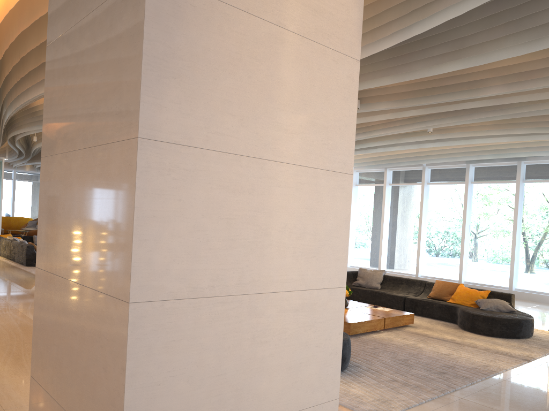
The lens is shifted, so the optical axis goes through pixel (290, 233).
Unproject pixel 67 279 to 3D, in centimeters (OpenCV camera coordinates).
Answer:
(-108, 22, 230)

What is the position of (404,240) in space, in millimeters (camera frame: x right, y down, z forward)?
(3537, 222, 14809)

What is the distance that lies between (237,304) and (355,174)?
14.4 metres

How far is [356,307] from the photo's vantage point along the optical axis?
7.96 metres

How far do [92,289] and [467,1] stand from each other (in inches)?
151

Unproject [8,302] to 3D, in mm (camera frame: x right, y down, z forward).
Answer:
(-4664, 1146, 7860)

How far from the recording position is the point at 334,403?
263 cm

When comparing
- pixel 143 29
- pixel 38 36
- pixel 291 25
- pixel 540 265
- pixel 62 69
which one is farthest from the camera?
pixel 540 265

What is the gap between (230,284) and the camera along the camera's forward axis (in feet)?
6.91

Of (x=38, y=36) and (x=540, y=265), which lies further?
(x=540, y=265)

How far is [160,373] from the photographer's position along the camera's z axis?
1.90m

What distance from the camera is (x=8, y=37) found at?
22.0ft

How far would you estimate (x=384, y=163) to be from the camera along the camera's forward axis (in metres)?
14.6

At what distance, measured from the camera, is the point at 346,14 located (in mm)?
2515

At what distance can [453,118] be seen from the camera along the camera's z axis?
822cm

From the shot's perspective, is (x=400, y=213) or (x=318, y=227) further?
(x=400, y=213)

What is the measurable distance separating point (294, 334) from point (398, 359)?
3.72 m

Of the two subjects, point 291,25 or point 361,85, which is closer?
point 291,25

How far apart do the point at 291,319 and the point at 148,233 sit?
0.89m

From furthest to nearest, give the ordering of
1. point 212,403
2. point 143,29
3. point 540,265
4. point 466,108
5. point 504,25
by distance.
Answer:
point 540,265
point 466,108
point 504,25
point 212,403
point 143,29

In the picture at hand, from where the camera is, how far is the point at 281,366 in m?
2.34

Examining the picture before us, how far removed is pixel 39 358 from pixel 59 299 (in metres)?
0.47

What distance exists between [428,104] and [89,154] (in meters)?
6.07
